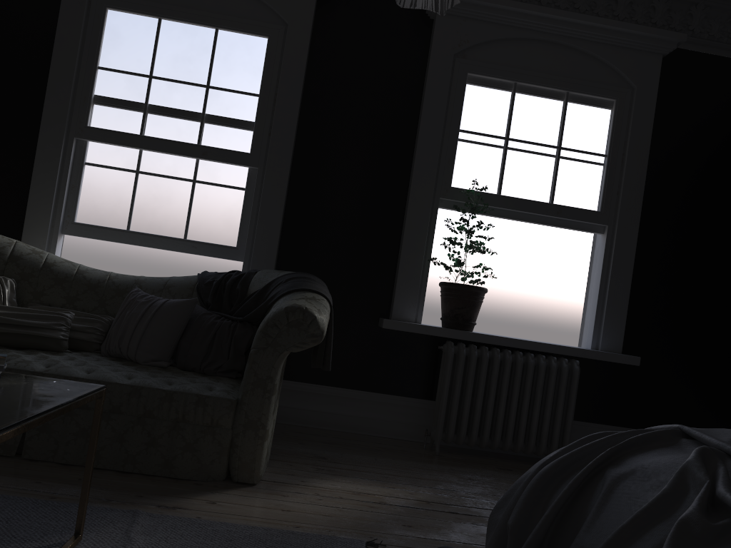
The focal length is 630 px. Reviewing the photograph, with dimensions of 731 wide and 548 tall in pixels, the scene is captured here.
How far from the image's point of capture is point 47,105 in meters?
4.65

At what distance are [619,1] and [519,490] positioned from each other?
14.1 ft

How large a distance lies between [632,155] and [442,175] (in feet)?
4.99

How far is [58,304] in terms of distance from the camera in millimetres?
4059

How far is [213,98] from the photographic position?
15.8 ft

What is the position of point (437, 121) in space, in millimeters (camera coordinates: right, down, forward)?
(553, -1273, 4881)

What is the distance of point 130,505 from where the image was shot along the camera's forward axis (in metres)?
2.69

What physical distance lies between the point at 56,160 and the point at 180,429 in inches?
101

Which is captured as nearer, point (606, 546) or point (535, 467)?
point (606, 546)

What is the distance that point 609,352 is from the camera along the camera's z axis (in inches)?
195

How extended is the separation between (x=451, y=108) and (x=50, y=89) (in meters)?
3.00

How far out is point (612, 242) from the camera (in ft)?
16.5

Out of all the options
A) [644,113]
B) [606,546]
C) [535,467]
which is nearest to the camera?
[606,546]

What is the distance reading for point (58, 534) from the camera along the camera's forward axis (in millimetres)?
2287

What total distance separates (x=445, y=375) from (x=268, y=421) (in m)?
1.75

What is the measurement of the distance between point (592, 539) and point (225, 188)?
370cm

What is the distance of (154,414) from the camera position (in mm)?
3190

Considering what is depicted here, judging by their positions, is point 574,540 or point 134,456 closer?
point 574,540

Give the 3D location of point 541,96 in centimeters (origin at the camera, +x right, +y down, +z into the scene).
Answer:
(139, -150, 501)

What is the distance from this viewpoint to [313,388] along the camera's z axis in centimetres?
489

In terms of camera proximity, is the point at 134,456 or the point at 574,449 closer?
the point at 574,449

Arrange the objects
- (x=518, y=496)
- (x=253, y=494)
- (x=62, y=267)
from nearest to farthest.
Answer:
(x=518, y=496) < (x=253, y=494) < (x=62, y=267)

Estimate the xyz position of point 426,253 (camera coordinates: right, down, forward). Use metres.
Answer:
(0.47, -0.26, 4.90)
